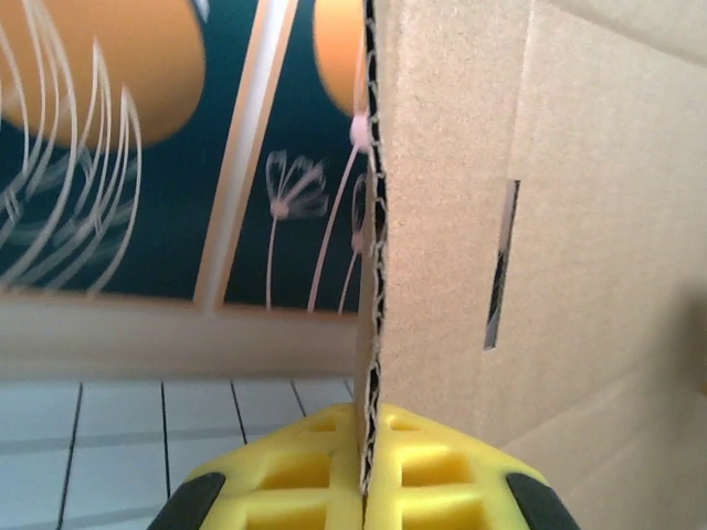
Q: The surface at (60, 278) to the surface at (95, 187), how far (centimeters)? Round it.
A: 13 centimeters.
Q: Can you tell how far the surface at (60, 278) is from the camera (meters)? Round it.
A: 0.54 meters.
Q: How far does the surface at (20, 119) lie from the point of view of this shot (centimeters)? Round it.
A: 45 centimeters.
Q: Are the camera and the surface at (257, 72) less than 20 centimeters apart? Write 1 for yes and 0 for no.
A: 0
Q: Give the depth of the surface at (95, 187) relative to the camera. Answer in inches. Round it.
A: 20 inches.
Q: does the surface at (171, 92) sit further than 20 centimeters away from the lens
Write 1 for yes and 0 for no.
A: 1
